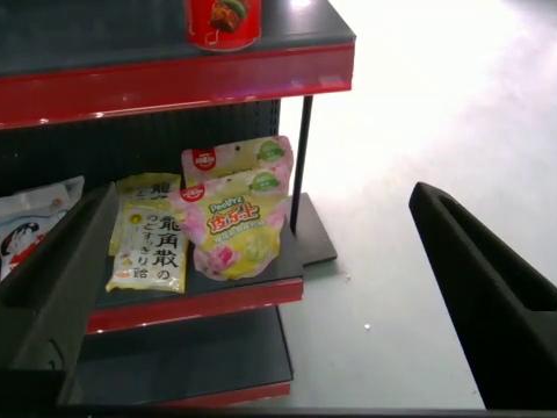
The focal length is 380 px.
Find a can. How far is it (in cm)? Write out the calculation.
Pixel: (223, 19)
Edges: (188, 25), (260, 25)
Span in the image = 260 - 188 = 72 px
Actual span ~ 5.9 cm
Depth = focal length * actual span / span in the image = 380 * 5.9 / 72 = 31.1 cm
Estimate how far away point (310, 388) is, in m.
1.090
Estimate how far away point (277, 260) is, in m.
0.685
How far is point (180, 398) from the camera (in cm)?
91.9
